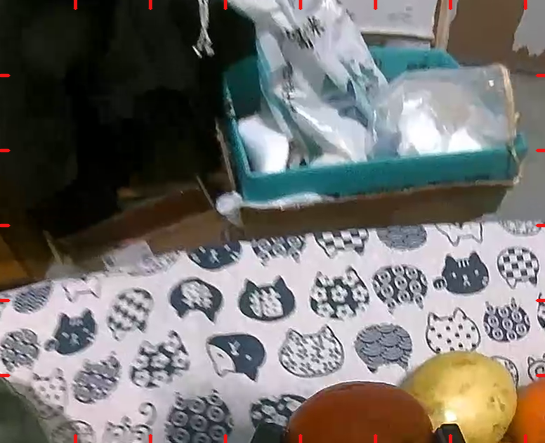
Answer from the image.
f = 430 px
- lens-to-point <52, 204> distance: 73.0cm
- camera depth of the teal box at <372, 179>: 45.3cm
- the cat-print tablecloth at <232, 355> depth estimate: 26.6cm
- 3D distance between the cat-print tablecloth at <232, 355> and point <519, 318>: 21.5cm
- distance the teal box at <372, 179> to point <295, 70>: 15.4cm
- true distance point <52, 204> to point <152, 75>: 35.8cm
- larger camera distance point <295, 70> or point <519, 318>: point <295, 70>
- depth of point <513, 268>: 30.4cm
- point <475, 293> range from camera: 29.6cm
